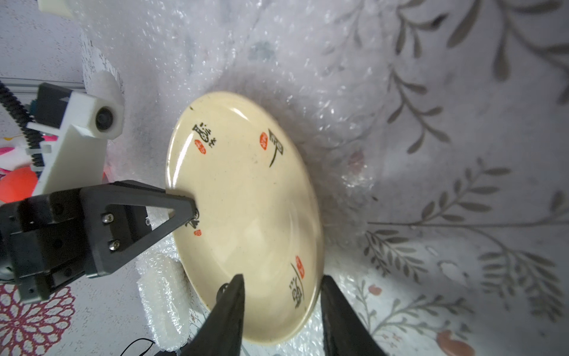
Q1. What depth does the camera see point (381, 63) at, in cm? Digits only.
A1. 7.6

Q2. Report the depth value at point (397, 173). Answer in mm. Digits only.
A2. 81

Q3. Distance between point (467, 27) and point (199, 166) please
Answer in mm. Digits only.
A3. 167

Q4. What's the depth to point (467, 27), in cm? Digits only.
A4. 5.9

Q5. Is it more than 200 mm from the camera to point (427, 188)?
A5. no

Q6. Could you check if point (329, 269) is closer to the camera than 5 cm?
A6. no

